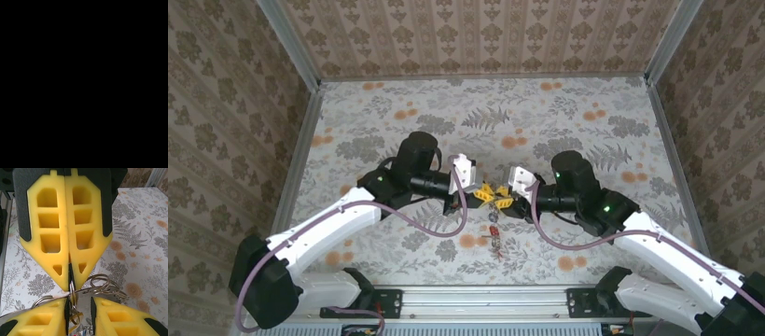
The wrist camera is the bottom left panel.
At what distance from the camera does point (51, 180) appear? Around 0.071m.
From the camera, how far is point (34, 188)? Point (34, 188) sits about 0.070m away.
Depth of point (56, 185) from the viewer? Estimated at 0.072m.
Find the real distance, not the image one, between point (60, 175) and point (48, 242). That's roughly 0.037m.
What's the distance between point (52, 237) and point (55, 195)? I get 0.023m.
